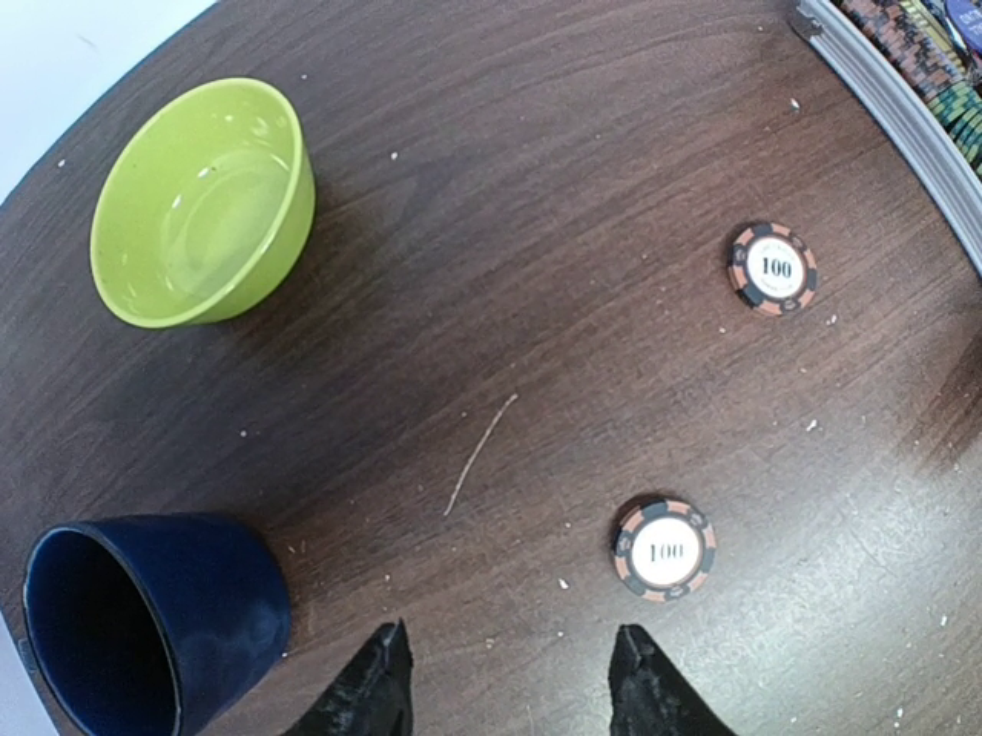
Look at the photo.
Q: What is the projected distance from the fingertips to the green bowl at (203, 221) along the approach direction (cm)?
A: roughly 16.4 cm
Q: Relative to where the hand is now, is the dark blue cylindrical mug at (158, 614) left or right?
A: left
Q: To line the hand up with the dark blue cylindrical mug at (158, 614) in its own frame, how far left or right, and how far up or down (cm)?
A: left: 10.3 cm / down: 2.4 cm
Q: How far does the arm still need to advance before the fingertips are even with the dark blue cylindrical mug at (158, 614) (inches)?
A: roughly 0.6 in
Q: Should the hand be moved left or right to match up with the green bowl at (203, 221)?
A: left
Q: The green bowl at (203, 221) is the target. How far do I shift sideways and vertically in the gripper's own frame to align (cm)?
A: left: 15.0 cm / up: 7.0 cm
